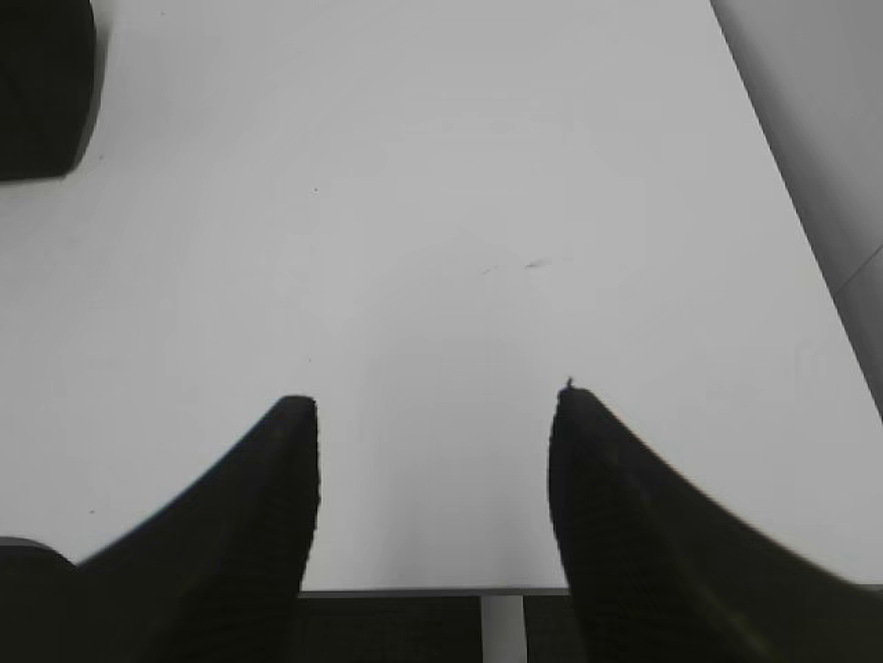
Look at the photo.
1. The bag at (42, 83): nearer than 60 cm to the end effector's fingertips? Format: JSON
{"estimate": true}
